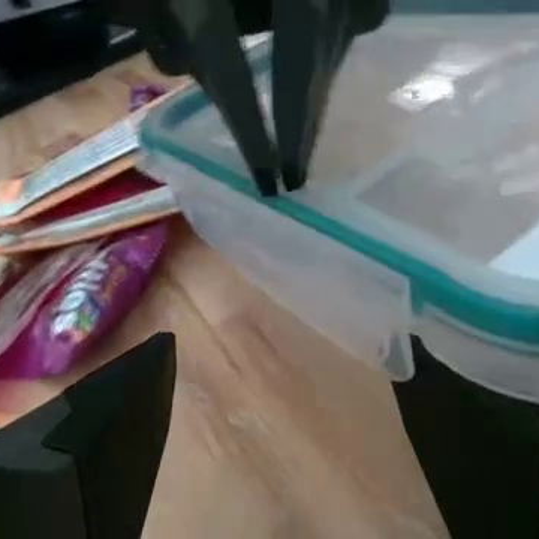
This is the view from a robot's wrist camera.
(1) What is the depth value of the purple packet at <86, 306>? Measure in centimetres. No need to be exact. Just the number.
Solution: 19
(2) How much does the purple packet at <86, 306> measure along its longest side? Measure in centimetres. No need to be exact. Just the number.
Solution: 9
